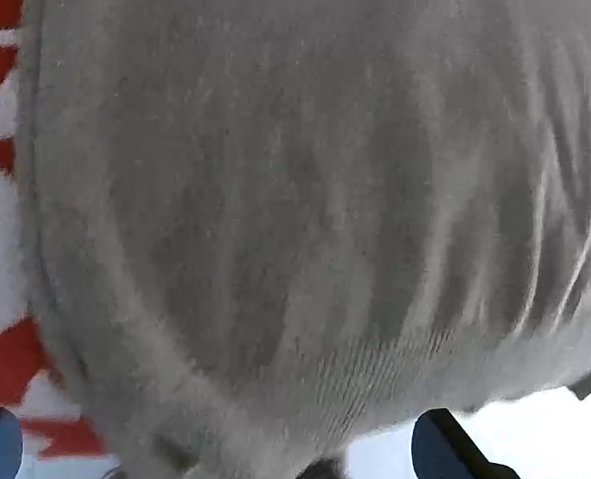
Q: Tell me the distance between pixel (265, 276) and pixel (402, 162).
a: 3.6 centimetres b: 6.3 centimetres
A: b: 6.3 centimetres
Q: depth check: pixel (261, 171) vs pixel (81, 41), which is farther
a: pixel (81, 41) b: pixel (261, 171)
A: b: pixel (261, 171)
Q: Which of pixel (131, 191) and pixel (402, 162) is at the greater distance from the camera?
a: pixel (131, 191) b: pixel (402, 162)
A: b: pixel (402, 162)
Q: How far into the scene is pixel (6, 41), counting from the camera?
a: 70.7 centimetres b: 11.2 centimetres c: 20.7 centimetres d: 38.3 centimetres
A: b: 11.2 centimetres
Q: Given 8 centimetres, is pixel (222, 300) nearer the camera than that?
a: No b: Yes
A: a: No
